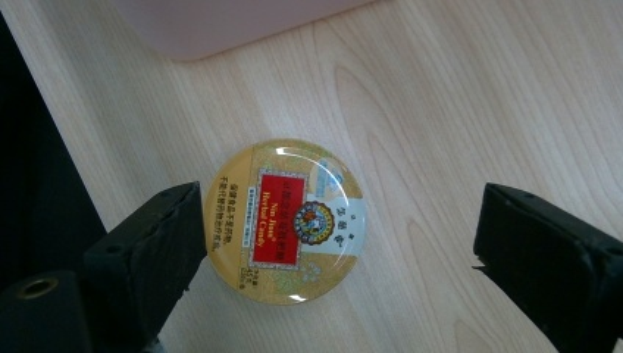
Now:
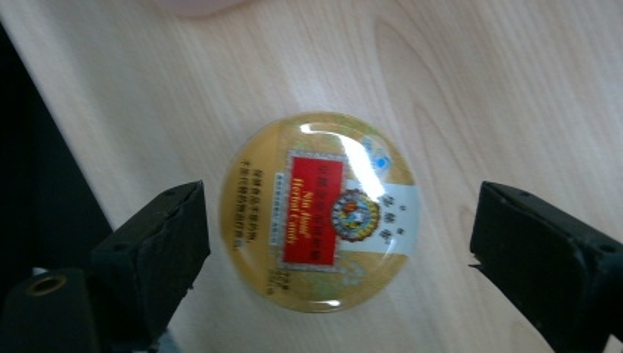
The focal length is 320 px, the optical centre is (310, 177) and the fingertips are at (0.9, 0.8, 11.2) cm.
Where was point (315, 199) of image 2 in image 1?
[281, 209]
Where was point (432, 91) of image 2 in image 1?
[382, 123]
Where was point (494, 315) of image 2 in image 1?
[439, 314]
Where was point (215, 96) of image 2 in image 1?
[201, 124]
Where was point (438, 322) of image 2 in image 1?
[390, 319]
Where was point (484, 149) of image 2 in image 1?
[426, 170]
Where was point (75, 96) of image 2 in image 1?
[83, 123]
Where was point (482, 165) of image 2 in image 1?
[425, 184]
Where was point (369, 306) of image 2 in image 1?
[328, 302]
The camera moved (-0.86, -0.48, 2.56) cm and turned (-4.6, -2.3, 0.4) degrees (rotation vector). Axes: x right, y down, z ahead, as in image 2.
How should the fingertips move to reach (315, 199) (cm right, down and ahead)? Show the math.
In image 1: (281, 209)
Lens distortion: small
Without the rotation = (281, 209) rotated by (4.6, 2.3, -0.4) degrees = (294, 183)
Shift in x = 294 - 315 = -21 px
Pixels from centre = 294 - 310 = -16 px
Depth = (focal length * move right - pixels from centre * move ahead) / shift = (320 * (-0.86) - (-16) * 2.56) / (-21) = (-275.2 - (-40.96)) / (-21) = -234.24 / (-21) = 11.2 cm
Right of the camera = (x - centre x) * depth / focal length = (315 - 310) * 11.2 / 320 = 0.2 cm
Down from the camera = (y - centre y) * depth / focal length = (199 - 177) * 11.2 / 320 = 0.8 cm
From the fingertips = (right, down, depth) - fingertips = (0.2, 0.8, 11.2) - (0.9, 0.8, 11.2) = (-0.7, 0.0, 0.0) cm
If I closed now, would that point be between the fingertips? yes
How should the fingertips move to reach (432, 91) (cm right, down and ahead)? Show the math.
In image 1: (382, 123)
Lens distortion: small
Without the rotation = (382, 123) rotated by (4.6, 2.3, -0.4) degrees = (397, 95)
Shift in x = 397 - 432 = -35 px
Pixels from centre = 397 - 310 = 87 px
Depth = (focal length * move right - pixels from centre * move ahead) / shift = (320 * (-0.86) - 87 * 2.56) / (-35) = (-275.2 - 222.72) / (-35) = -497.92 / (-35) = 14.2 cm
Right of the camera = (x - centre x) * depth / focal length = (432 - 310) * 14.2 / 320 = 5.4 cm
Down from the camera = (y - centre y) * depth / focal length = (91 - 177) * 14.2 / 320 = -3.8 cm
From the fingertips = (right, down, depth) - fingertips = (5.4, -3.8, 14.2) - (0.9, 0.8, 11.2) = (4.5, -4.6, 3.0) cm
If I closed now, would that point be between the fingertips? no
